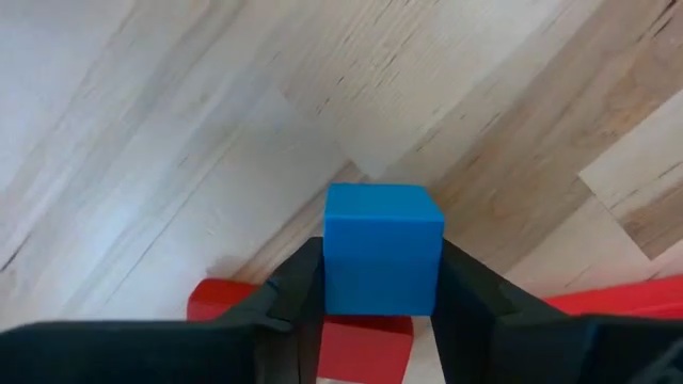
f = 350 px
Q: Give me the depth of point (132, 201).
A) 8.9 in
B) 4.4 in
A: B
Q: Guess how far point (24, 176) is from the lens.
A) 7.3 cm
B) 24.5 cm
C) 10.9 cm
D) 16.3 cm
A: C
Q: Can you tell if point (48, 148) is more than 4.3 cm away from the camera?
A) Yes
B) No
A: A
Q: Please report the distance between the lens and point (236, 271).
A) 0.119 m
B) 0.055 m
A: A
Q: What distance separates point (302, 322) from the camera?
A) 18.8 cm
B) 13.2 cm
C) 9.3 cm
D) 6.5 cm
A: D
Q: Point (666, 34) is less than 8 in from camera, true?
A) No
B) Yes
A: B
